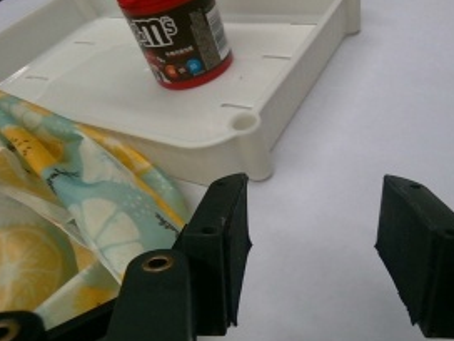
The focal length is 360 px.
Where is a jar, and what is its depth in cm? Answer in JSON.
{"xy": [174, 32], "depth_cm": 24.3}
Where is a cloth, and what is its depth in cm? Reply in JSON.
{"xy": [30, 216], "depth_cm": 16.2}
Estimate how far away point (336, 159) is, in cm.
20.4
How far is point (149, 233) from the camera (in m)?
0.14
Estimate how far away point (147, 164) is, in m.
0.19
